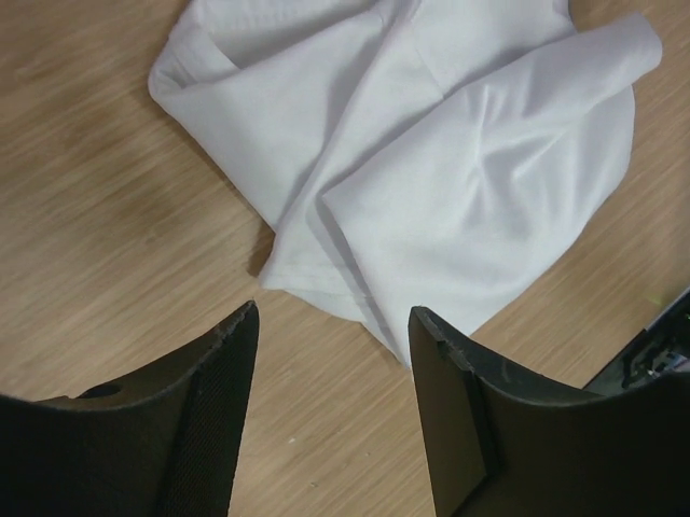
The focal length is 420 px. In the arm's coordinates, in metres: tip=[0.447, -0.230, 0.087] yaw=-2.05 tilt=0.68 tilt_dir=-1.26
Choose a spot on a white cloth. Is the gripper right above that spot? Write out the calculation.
White cloth: pixel (425, 148)
Spot straight below the gripper: (275, 256)
Error right in the image ≈ 0.073 m
Error up in the image ≈ 0.046 m
Image right, in the arm's axes = (cos(yaw), sin(yaw)) = (cos(-2.05), sin(-2.05)) = (-0.461, -0.887)
Image up, in the arm's axes = (-sin(yaw), cos(yaw)) = (0.887, -0.461)
Move = error right · image right + error up · image up = 0.073 · (-0.461, -0.887) + 0.046 · (0.887, -0.461) = (0.007, -0.086) m
New position = tip + move = (0.447, -0.230) + (0.007, -0.086) = (0.454, -0.316) m
Length of the move = √(0.007² + (-0.086)²) = 0.086 m
Lined up (within 0.02 m)? 0.086 ≥ 0.02, so no
